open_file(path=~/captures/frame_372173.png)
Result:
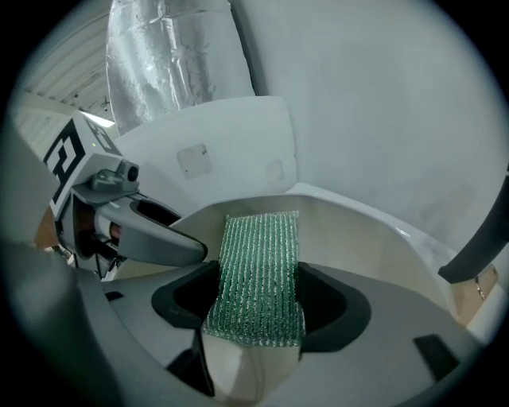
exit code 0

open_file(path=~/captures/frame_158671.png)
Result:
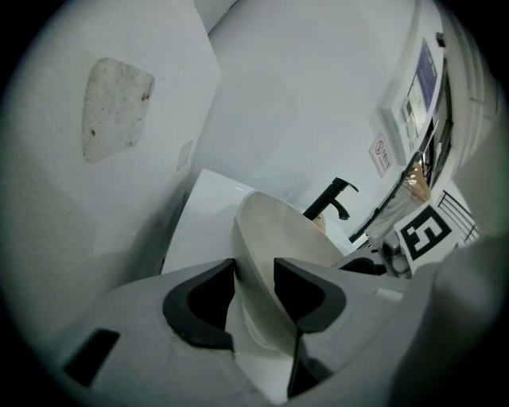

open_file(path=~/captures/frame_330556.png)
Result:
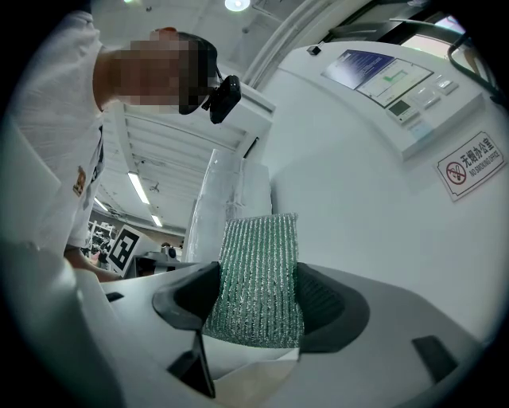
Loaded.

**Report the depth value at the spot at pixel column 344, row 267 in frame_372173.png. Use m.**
I'd estimate 0.123 metres.

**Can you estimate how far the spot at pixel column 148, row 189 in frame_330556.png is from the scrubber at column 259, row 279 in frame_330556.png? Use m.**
approx 3.266 metres

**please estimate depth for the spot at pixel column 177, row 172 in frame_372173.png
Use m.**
0.193 metres from the camera.

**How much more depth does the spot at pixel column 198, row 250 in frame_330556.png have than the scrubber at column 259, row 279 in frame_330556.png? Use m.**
Something like 0.275 metres.

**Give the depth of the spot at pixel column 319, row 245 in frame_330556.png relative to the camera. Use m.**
Maybe 0.401 metres.

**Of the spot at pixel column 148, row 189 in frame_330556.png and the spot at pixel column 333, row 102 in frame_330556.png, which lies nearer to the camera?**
That's the spot at pixel column 333, row 102 in frame_330556.png.

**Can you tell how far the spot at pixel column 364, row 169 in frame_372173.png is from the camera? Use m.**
Looks like 0.182 metres.

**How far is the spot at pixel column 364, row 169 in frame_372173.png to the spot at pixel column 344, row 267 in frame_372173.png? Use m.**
The distance is about 0.186 metres.

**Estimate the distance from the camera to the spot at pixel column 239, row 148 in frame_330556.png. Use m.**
Roughly 1.535 metres from the viewpoint.

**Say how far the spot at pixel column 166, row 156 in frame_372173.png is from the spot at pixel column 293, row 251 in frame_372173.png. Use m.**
approx 0.239 metres

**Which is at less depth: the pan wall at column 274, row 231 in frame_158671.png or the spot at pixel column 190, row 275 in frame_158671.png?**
Looks like the spot at pixel column 190, row 275 in frame_158671.png.

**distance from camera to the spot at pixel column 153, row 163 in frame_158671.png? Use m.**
Close to 0.113 metres.

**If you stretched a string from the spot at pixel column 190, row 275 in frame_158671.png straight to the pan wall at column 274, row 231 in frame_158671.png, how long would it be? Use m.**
About 0.195 metres, straight-line.

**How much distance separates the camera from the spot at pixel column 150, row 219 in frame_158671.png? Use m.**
Roughly 0.149 metres.

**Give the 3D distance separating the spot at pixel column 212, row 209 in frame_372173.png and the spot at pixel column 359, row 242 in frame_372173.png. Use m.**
The distance is about 0.188 metres.

